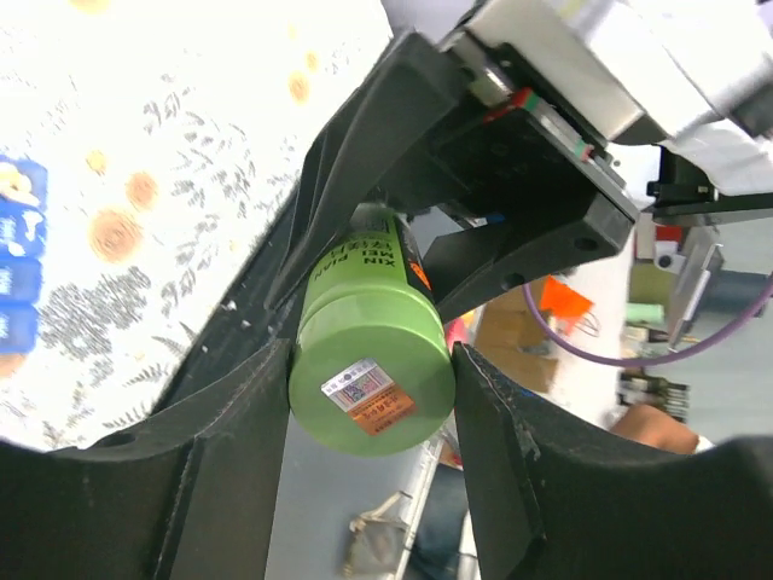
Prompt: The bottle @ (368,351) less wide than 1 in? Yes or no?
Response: No

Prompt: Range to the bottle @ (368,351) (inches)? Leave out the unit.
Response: 5.1

